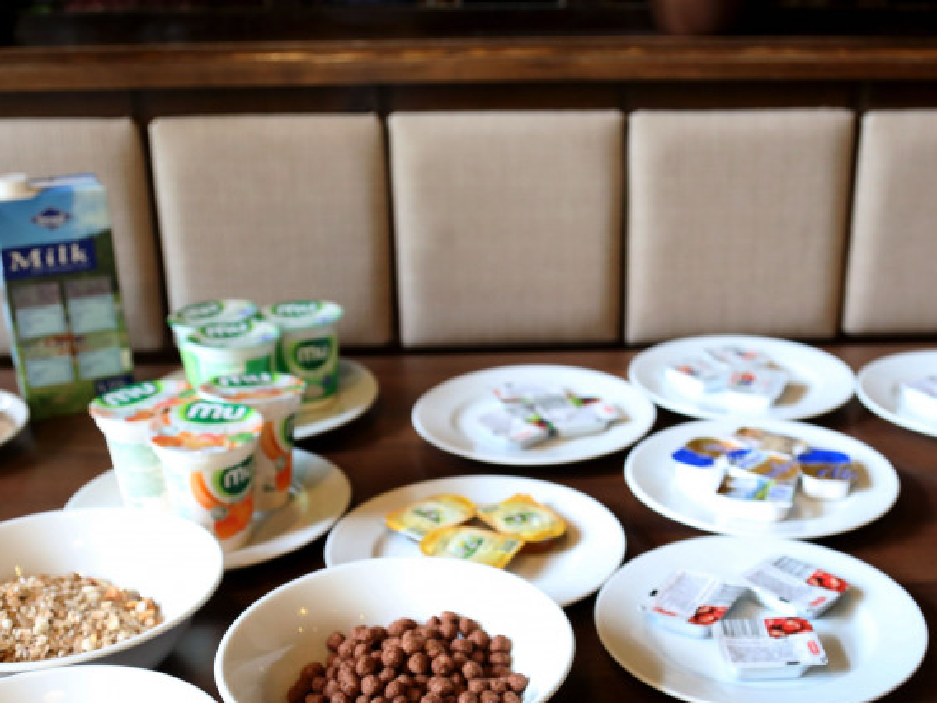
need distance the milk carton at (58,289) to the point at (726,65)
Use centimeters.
Roughly 73.2 cm.
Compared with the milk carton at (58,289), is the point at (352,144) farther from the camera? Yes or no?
Yes.
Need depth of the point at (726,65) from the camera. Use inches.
Roughly 58.3 in.
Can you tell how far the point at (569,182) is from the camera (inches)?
Roughly 59.7 in.
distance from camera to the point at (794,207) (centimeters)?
Roughly 154.1 cm.
